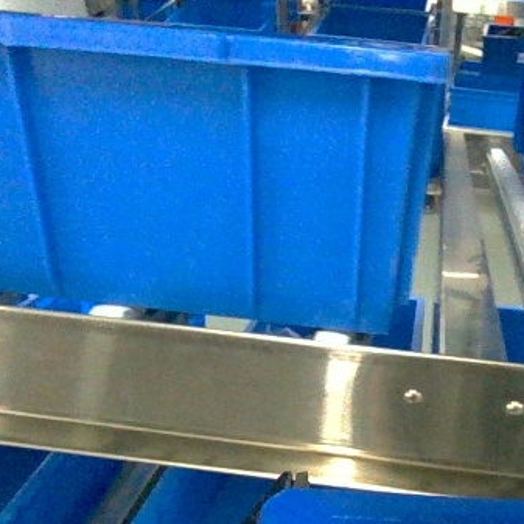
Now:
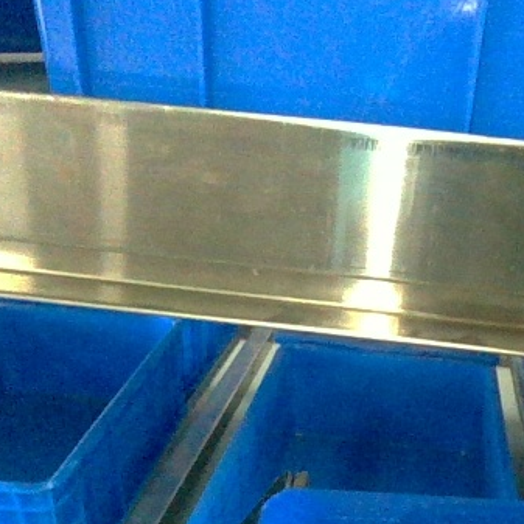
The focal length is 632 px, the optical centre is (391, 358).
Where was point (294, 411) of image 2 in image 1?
hidden
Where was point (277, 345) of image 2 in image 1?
hidden
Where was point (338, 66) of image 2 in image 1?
[151, 251]
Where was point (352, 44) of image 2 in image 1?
[158, 237]
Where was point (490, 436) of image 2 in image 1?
hidden
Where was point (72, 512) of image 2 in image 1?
out of view
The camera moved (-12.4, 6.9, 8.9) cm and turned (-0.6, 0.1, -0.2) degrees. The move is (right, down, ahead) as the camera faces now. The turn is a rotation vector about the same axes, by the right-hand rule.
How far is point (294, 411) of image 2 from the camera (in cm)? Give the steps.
Same point in image 1: hidden, so can't triangulate
Depth ≈ 96.7 cm
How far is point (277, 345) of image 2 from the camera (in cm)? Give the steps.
Same point in image 1: hidden, so can't triangulate
Depth ≈ 90.0 cm
